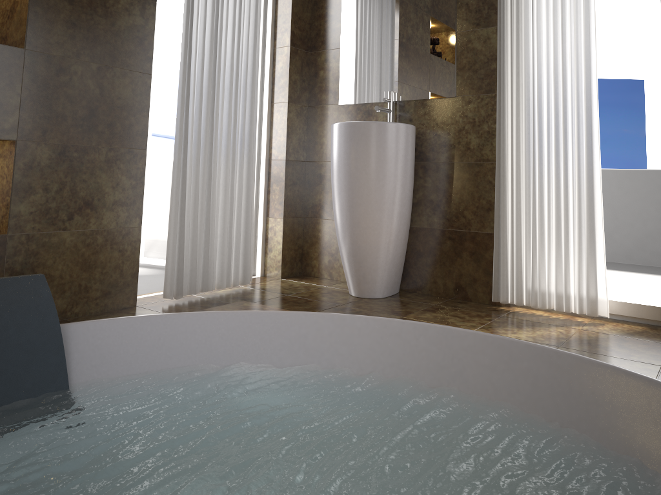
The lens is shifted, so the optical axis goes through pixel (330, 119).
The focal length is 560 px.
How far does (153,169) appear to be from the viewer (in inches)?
153

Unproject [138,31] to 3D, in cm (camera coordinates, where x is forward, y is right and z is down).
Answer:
(260, -90, -41)

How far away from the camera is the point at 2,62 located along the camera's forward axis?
2114mm

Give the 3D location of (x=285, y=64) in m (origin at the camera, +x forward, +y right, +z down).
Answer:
(3.50, -0.28, -0.34)

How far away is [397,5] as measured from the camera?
3.29 metres

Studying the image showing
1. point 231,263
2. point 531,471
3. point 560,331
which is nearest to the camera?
point 531,471

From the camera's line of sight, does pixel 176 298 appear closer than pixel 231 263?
Yes

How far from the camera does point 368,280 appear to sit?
2836 millimetres

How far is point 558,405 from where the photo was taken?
4.10 feet

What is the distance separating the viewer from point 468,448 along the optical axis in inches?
43.2

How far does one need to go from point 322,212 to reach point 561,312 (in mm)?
1444

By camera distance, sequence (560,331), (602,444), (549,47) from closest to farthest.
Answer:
1. (602,444)
2. (560,331)
3. (549,47)

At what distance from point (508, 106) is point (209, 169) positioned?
1.56 m

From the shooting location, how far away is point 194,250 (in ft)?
8.97

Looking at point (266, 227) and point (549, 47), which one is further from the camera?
point (266, 227)

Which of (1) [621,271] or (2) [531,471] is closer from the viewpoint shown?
(2) [531,471]

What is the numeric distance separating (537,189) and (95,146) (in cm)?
206

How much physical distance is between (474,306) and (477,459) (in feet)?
5.80

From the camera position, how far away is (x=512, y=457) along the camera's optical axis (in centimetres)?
107

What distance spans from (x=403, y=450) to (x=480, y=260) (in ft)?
6.15

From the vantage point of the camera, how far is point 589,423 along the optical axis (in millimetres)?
1182

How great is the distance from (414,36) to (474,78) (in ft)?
1.47

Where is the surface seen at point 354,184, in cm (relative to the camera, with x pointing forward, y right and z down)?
(283, 12, 33)
